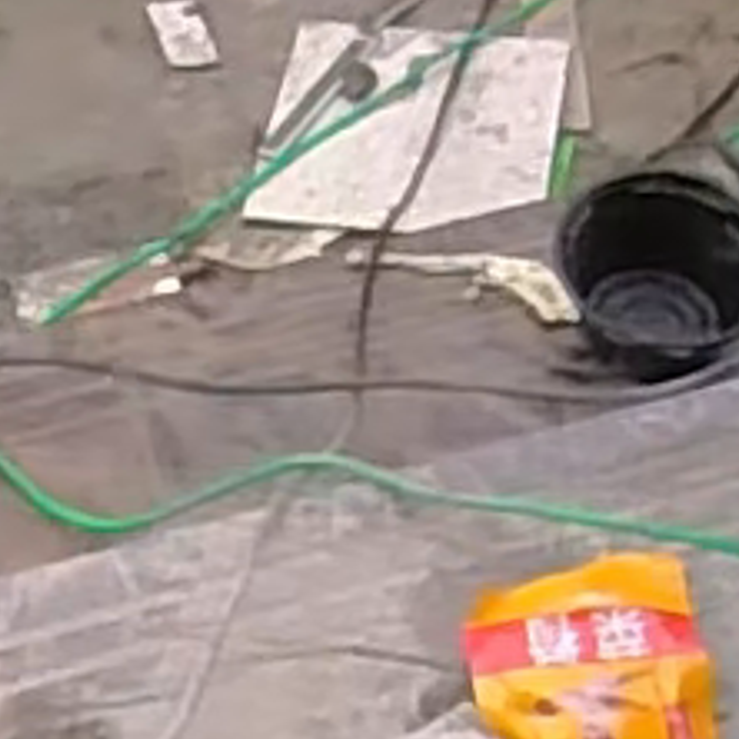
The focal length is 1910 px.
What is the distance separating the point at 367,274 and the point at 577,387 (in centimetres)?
19.0

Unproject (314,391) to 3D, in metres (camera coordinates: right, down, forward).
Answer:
(-0.042, 0.016, 1.451)

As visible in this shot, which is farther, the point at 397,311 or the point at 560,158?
the point at 560,158

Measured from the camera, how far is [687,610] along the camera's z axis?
43.94 inches

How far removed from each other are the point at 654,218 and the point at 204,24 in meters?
0.69

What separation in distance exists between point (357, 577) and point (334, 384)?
1.054 feet

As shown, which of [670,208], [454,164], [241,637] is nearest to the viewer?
[241,637]

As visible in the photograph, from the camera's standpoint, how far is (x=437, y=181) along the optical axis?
1861 millimetres

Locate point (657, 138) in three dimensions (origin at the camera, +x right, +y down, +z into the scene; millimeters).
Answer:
(290, -234, 1921)

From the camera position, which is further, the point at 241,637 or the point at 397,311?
the point at 397,311

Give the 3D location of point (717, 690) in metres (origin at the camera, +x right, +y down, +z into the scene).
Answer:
(0.199, 0.184, 1.107)

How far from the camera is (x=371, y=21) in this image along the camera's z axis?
2010 mm

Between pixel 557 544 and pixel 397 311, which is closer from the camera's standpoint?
pixel 557 544

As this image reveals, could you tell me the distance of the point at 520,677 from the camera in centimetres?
108.5

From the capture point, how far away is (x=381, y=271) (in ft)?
5.16

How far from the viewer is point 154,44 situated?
2008 mm

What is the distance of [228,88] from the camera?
6.434ft

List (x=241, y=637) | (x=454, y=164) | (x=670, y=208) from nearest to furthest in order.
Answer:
(x=241, y=637), (x=670, y=208), (x=454, y=164)

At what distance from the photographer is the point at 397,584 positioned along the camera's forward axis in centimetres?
115.4

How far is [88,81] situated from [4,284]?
0.27 m

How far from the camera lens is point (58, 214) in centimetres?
186.3

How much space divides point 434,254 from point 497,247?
0.06 meters

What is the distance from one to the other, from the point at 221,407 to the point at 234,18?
698 millimetres
